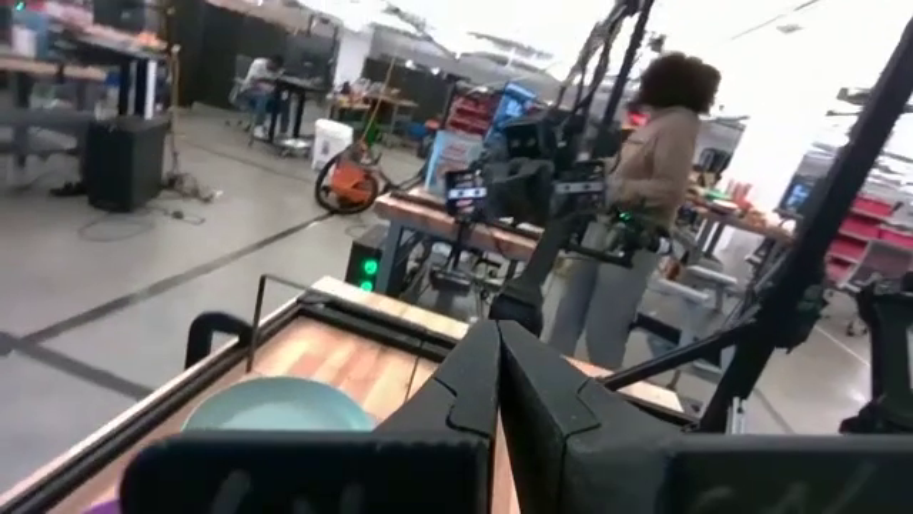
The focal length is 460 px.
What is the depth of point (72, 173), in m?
3.24
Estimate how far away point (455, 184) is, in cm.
54.3
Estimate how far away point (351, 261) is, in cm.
236.9
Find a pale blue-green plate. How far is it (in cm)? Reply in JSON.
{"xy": [280, 401], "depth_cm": 52.4}
